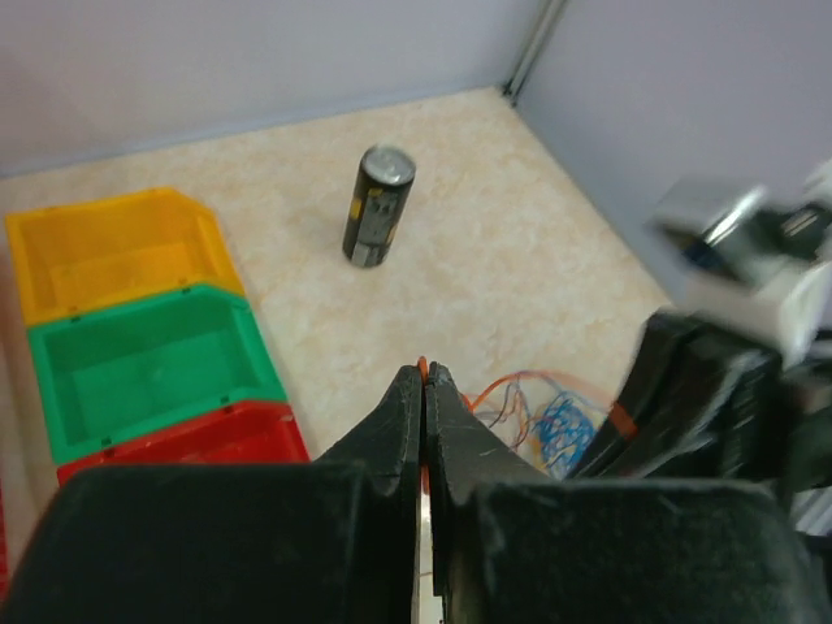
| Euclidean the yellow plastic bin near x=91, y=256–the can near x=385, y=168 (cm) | 31.8 |
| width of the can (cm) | 5.1 |
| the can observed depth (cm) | 50.5 |
